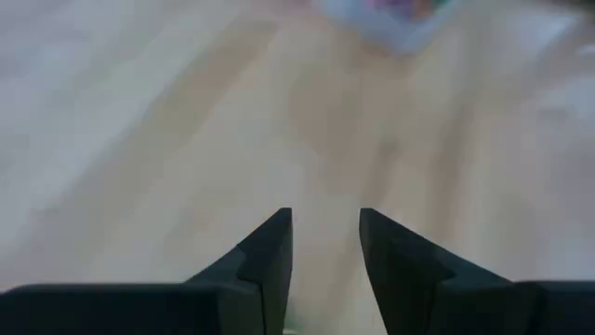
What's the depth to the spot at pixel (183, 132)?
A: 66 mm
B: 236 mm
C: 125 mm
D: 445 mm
B
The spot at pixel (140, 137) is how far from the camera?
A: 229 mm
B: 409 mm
A
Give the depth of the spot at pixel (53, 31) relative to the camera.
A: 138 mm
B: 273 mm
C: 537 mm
B
